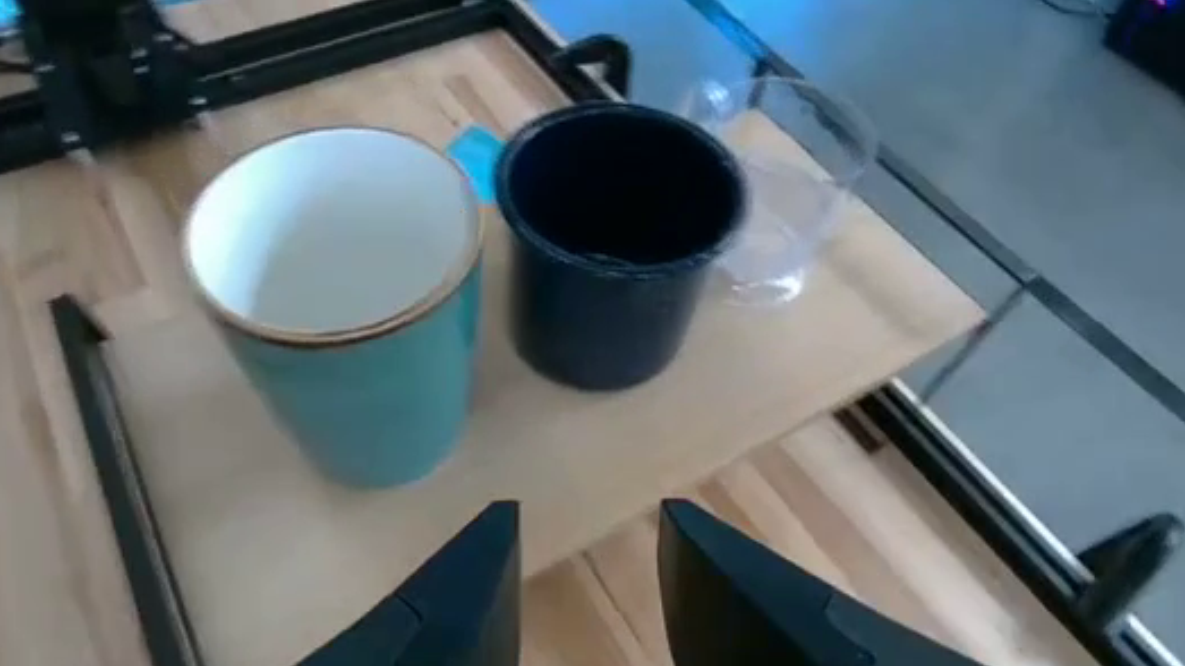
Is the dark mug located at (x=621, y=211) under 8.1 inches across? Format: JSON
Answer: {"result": true}
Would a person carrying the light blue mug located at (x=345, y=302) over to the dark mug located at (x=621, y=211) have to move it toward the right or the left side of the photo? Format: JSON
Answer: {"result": "right"}
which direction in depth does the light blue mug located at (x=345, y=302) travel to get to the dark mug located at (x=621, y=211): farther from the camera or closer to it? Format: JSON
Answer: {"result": "farther"}
